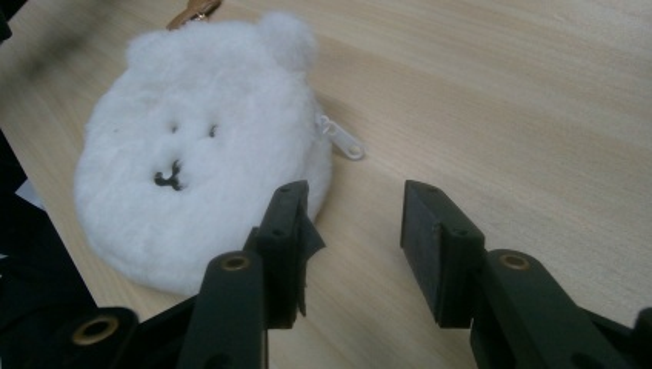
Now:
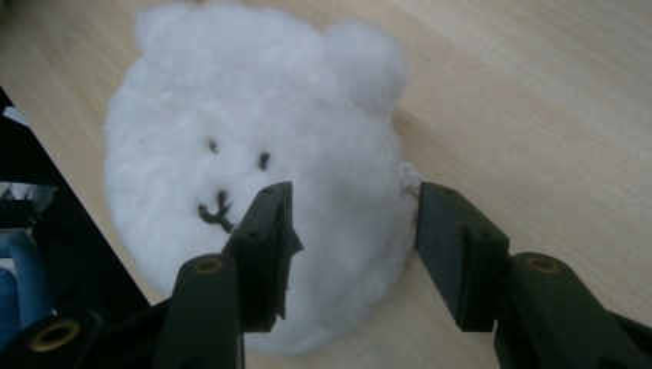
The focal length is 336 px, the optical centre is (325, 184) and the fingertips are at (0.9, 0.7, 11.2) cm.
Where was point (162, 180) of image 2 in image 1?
[127, 158]
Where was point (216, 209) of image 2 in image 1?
[169, 174]
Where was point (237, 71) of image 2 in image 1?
[198, 64]
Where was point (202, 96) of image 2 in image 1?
[171, 89]
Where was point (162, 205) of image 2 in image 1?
[122, 176]
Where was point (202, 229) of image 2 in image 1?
[154, 190]
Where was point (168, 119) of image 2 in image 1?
[141, 111]
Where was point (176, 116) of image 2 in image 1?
[148, 109]
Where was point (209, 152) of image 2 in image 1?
[171, 133]
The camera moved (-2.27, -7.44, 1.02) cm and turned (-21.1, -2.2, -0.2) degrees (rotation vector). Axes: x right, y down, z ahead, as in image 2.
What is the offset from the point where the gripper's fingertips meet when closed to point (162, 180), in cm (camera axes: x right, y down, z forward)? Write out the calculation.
In image 1: (127, 158)
Lens distortion: small
Without the rotation = (127, 158) rotated by (21.1, 2.2, 0.2) degrees = (125, 25)
Parallax in y = 25 - 180 = -155 px
Pixels from centre = 25 - 184 = -159 px
Depth = (focal length * move down - pixels from centre * move ahead) / parallax = (336 * (-7.44) - (-159) * 1.02) / (-155) = (-2499.84 - (-162.18)) / (-155) = -2337.66 / (-155) = 15.1 cm
Right of the camera = (x - centre x) * depth / focal length = (162 - 325) * 15.1 / 336 = -7.3 cm
Down from the camera = (y - centre y) * depth / focal length = (180 - 184) * 15.1 / 336 = -0.2 cm
Offset = (right, down, depth) - fingertips = (-7.3, -0.2, 15.1) - (0.9, 0.7, 11.2) = (-8.2, -0.9, 3.9) cm
Would closing now pinch that exact spot? no
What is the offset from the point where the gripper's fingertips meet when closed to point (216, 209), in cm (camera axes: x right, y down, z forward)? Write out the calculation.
In image 1: (169, 174)
Lens distortion: small
Without the rotation = (169, 174) rotated by (21.1, 2.2, 0.2) degrees = (173, 44)
Parallax in y = 44 - 209 = -165 px
Pixels from centre = 44 - 184 = -140 px
Depth = (focal length * move down - pixels from centre * move ahead) / parallax = (336 * (-7.44) - (-140) * 1.02) / (-165) = (-2499.84 - (-142.8)) / (-165) = -2357.04 / (-165) = 14.3 cm
Right of the camera = (x - centre x) * depth / focal length = (216 - 325) * 14.3 / 336 = -4.6 cm
Down from the camera = (y - centre y) * depth / focal length = (209 - 184) * 14.3 / 336 = 1.1 cm
Offset = (right, down, depth) - fingertips = (-4.6, 1.1, 14.3) - (0.9, 0.7, 11.2) = (-5.5, 0.4, 3.1) cm
Would closing now pinch that exact spot? no
